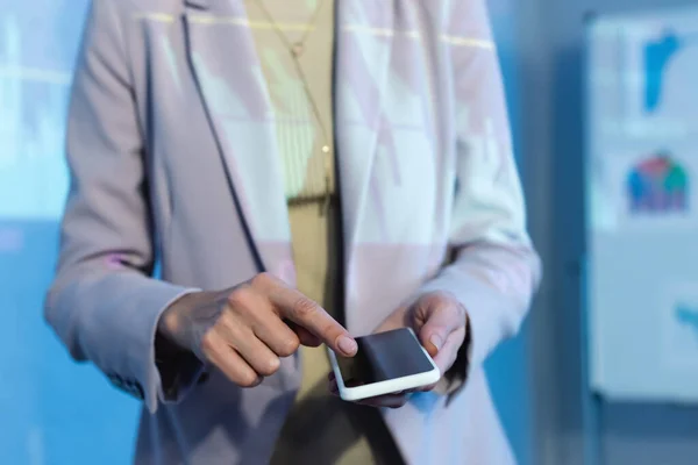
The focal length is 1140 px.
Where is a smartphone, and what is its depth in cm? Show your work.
Location: (384, 365)
Edges: (335, 374), (431, 357)
Size in pixels = √((431 - 335)² + (374 - 357)²) = 97 px
Actual size ≈ 7.8 cm
Depth = focal length × actual size / size in pixels = 1140 × 7.8 / 97 = 91.7 cm
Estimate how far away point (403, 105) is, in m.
1.129
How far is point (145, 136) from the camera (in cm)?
109.6
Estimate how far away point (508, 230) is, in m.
1.155
